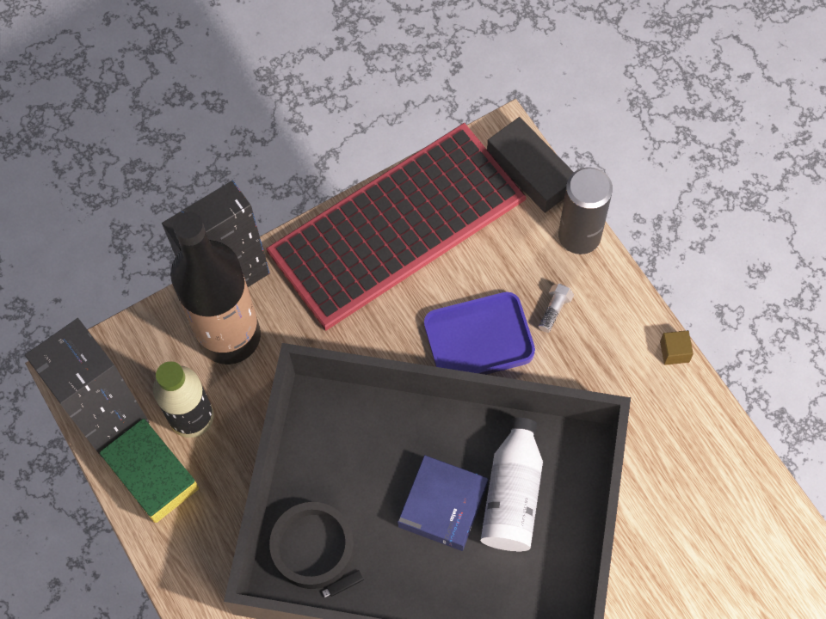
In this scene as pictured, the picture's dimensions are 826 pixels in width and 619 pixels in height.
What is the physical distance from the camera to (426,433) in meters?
1.657

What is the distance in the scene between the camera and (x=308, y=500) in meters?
1.629

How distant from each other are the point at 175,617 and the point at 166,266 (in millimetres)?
1191

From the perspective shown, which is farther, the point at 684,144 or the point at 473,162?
the point at 684,144

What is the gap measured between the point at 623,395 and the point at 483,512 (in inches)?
8.64

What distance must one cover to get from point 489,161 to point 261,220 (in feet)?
3.305

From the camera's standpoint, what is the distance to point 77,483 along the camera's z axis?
2.520 metres

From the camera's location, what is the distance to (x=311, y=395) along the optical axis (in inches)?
66.08

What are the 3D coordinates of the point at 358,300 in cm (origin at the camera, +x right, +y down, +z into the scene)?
(-6.6, -1.1, 171.2)

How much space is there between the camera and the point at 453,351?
1696mm

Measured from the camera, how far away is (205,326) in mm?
1588

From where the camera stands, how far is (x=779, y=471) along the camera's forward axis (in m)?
1.635

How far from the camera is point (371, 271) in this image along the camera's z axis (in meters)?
1.727

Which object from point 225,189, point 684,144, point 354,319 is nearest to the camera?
point 225,189

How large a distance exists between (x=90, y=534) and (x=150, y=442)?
0.929 meters

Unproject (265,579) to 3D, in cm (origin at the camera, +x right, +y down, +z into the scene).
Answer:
(-16.5, 30.2, 159.5)

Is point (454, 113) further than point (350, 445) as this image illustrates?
Yes

